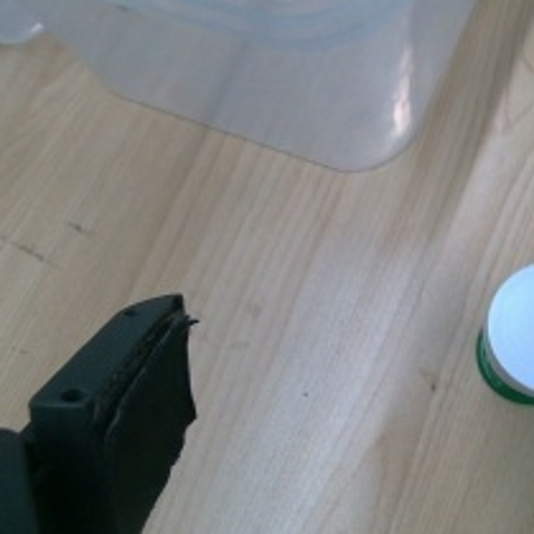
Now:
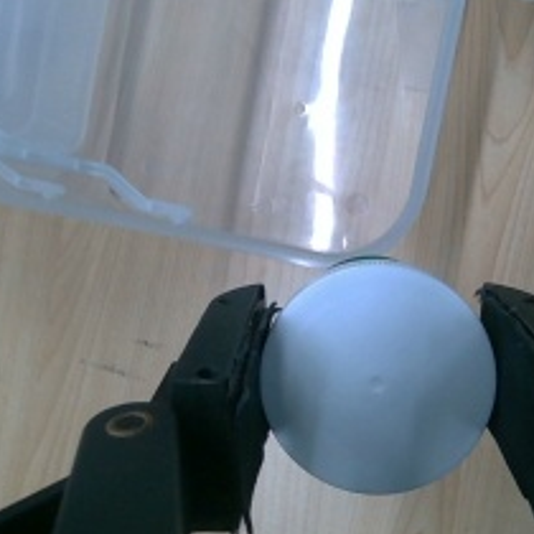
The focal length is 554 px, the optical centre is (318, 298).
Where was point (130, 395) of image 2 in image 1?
[41, 283]
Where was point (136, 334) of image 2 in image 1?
[71, 216]
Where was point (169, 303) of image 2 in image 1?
[118, 188]
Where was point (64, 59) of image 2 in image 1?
out of view
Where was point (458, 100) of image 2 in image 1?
[495, 22]
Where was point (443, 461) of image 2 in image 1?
moved
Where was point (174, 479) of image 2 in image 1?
on the gripper
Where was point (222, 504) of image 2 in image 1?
on the gripper
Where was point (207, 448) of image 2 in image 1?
on the gripper
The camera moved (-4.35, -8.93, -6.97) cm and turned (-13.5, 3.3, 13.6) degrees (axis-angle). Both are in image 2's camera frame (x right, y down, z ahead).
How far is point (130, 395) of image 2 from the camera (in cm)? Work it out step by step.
In image 1: (41, 283)
Lens distortion: small
Corrected for the turn = (41, 283) rotated by (13.5, -3.3, -13.6) degrees = (-18, 222)
Shift in y = 222 − 395 = -173 px
Pixels from centre = 222 − 298 = -76 px
Depth = (focal length × move down − pixels from centre × move ahead) / shift = (554 × (-8.93) − (-76) × (-6.97)) / (-173) = (-4947.22 − 529.72) / (-173) = -5476.94 / (-173) = 31.7 cm
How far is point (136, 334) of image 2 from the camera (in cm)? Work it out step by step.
In image 1: (71, 216)
Lens distortion: small
Corrected for the turn = (71, 216) rotated by (13.5, -3.3, -13.6) degrees = (-12, 143)
Shift in y = 143 − 334 = -191 px
Pixels from centre = 143 − 298 = -155 px
Depth = (focal length × move down − pixels from centre × move ahead) / shift = (554 × (-8.93) − (-155) × (-6.97)) / (-191) = (-4947.22 − 1080.35) / (-191) = -6027.57 / (-191) = 31.6 cm
